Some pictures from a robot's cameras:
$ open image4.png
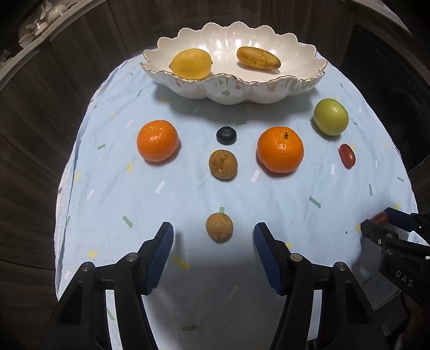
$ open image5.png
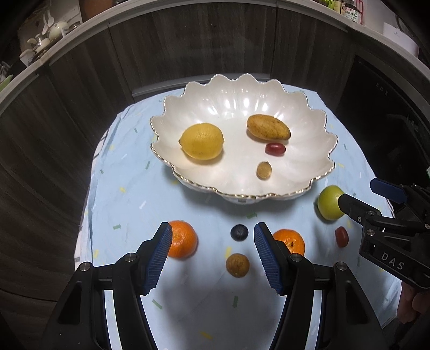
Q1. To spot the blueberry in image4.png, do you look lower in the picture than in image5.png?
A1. no

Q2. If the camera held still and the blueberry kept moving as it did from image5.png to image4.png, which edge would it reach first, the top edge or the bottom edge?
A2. the top edge

